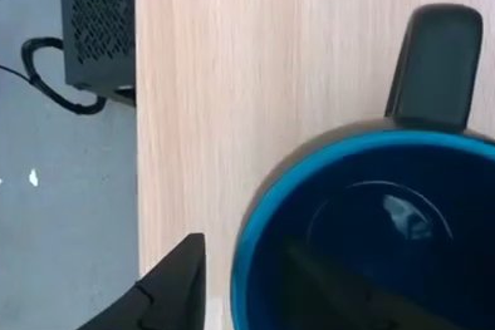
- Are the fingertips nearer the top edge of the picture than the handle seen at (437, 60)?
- No.
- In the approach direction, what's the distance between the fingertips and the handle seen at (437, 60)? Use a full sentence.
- To be level with the handle seen at (437, 60), the gripper must still advance 13 millimeters.
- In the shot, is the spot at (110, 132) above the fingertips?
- Yes.
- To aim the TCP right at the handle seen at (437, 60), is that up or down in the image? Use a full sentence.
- For the jaws to point directly at the handle seen at (437, 60), the camera frame direction is up.
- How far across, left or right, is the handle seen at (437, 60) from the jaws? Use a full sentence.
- The left-right offset of the handle seen at (437, 60) with respect to the end effector is 50 millimeters right.
